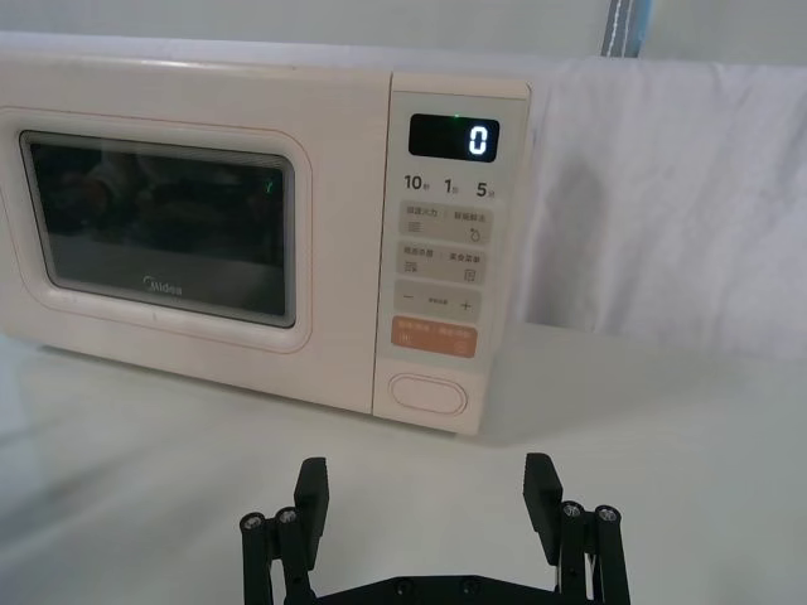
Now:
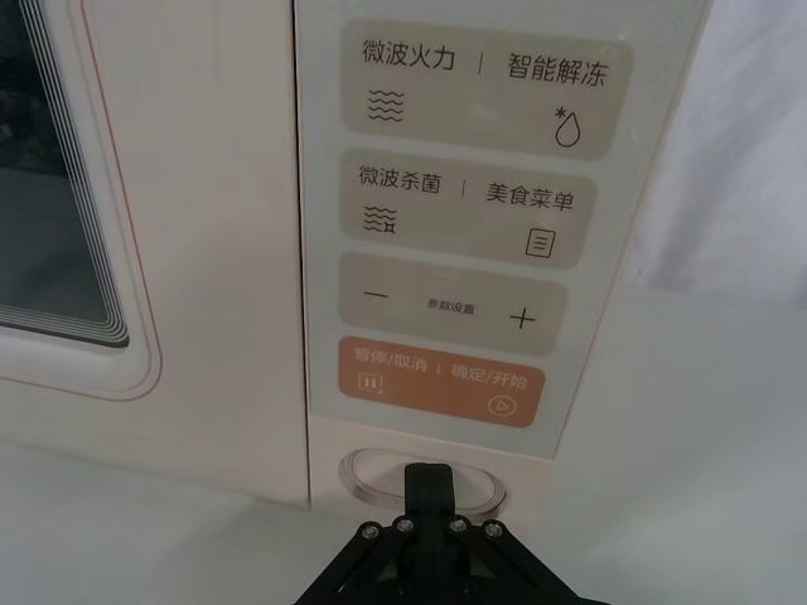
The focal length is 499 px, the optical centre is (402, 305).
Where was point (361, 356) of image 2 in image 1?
[401, 325]
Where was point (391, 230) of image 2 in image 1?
[415, 270]
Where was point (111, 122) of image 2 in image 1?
[312, 230]
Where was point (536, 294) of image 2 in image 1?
[470, 295]
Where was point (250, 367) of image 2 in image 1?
[352, 332]
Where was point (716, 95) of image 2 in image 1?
[632, 208]
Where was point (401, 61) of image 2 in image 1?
[419, 212]
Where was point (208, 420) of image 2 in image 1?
[327, 363]
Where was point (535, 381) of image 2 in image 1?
[473, 334]
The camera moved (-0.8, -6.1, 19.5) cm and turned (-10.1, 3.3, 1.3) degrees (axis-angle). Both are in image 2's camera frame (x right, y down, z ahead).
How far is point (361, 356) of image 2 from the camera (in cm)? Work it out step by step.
Same point in image 1: (401, 325)
Lens distortion: small
Without the rotation = (401, 325) rotated by (10.1, -3.3, -1.3) degrees = (371, 237)
Shift in y = 237 - 356 = -119 px
Pixels from centre = 237 - 305 = -68 px
Depth = (focal length × move down - pixels from centre × move ahead) / shift = (499 × (-6.1) - (-68) × 19.5) / (-119) = (-3043.9 - (-1326)) / (-119) = -1717.9 / (-119) = 14.4 cm
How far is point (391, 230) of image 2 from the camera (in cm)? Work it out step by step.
Same point in image 1: (415, 270)
Lens distortion: small
Without the rotation = (415, 270) rotated by (10.1, -3.3, -1.3) degrees = (384, 180)
Shift in y = 180 - 230 = -50 px
Pixels from centre = 180 - 305 = -125 px
Depth = (focal length × move down - pixels from centre × move ahead) / shift = (499 × (-6.1) - (-125) × 19.5) / (-50) = (-3043.9 - (-2437.5)) / (-50) = -606.4 / (-50) = 12.1 cm
